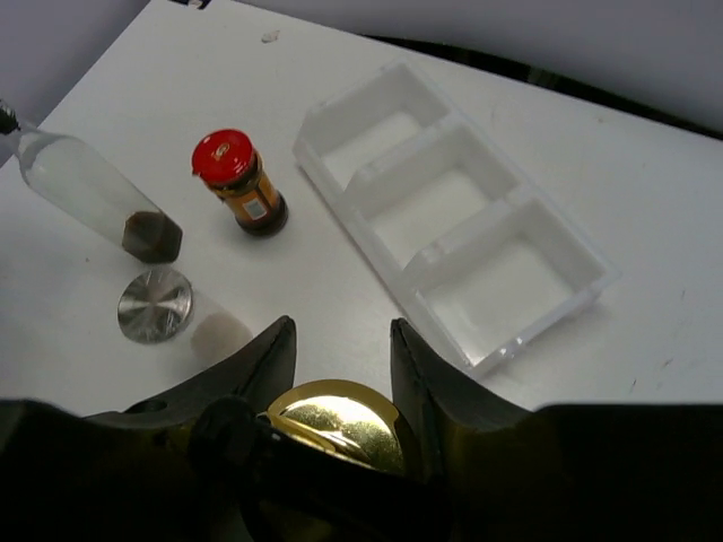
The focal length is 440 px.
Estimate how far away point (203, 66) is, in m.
0.70
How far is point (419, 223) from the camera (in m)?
0.54
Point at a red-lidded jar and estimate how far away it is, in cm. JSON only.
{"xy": [227, 160], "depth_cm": 44.9}
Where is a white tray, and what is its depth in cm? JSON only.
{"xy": [480, 260], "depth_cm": 50.5}
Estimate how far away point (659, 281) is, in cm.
47.7
